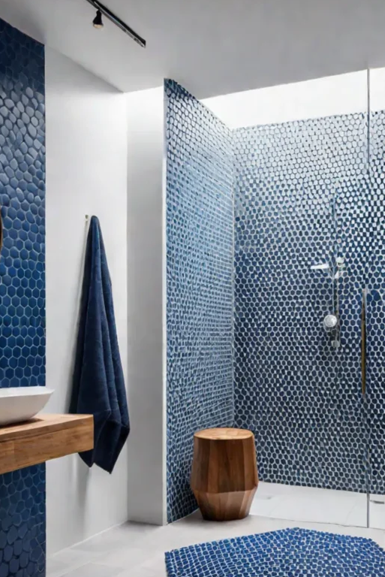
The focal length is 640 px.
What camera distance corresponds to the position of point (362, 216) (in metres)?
4.62

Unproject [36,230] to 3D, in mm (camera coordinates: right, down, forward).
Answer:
(-829, -308, 3438)

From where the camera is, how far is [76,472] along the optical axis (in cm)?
376

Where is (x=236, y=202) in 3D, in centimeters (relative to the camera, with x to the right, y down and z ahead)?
(36, -70, 523)

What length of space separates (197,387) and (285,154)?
6.33 ft

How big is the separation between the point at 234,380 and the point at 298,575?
211cm

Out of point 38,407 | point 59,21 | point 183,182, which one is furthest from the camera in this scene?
point 183,182

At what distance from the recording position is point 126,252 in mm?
4392

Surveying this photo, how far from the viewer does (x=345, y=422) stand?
4.71 m

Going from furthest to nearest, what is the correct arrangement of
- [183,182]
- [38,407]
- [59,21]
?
[183,182] → [59,21] → [38,407]

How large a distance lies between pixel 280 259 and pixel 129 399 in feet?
5.36

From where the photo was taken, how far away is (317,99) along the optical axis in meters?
4.91

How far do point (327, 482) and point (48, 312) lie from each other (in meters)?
2.51

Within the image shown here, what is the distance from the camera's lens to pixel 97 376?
3722 mm

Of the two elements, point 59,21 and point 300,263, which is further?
point 300,263

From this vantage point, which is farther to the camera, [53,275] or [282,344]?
[282,344]

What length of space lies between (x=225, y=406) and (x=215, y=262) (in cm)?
114

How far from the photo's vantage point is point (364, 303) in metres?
4.37

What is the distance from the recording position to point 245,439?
13.8ft

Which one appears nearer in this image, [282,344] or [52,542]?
[52,542]

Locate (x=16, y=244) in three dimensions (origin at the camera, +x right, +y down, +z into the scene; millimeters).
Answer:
(-894, -223, 3297)

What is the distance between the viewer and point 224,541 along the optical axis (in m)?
3.76

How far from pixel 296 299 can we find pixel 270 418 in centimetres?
96
